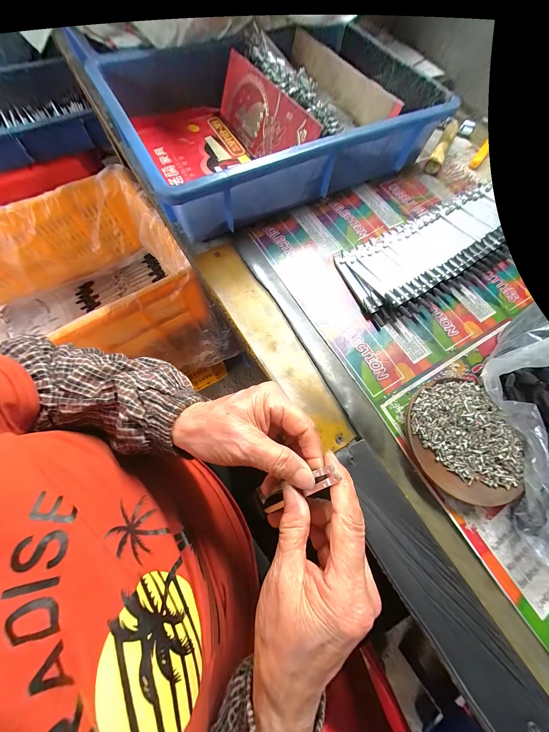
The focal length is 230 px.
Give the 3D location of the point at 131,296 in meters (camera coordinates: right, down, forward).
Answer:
(-0.254, -0.124, 0.411)

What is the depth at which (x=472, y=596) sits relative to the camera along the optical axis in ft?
0.61

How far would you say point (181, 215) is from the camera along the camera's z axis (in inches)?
10.33

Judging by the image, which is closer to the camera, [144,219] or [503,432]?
[503,432]

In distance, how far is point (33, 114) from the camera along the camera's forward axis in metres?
0.57

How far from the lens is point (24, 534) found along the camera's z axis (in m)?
0.13

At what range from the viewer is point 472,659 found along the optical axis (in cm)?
17.4

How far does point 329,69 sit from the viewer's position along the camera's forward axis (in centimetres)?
34.5

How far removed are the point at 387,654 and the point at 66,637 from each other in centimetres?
97.5

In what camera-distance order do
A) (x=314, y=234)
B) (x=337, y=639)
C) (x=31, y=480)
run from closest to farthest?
(x=337, y=639) < (x=31, y=480) < (x=314, y=234)

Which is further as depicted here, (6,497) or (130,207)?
(130,207)

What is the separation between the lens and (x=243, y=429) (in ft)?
0.55

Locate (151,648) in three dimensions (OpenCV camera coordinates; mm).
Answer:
(-75, 173, 141)

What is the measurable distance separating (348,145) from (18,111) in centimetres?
84.9

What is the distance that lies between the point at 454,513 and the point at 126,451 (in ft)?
0.98

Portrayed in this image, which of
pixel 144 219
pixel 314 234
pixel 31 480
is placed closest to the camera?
pixel 31 480

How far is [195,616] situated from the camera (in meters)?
0.18

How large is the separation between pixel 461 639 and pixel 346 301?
317mm

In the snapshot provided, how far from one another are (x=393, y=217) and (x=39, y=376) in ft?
1.55

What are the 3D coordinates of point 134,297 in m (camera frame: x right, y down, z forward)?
(-0.250, -0.123, 0.411)

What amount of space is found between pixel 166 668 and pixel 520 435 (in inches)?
12.93

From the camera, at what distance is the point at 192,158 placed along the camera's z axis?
1.137 feet

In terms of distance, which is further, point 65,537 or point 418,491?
point 418,491
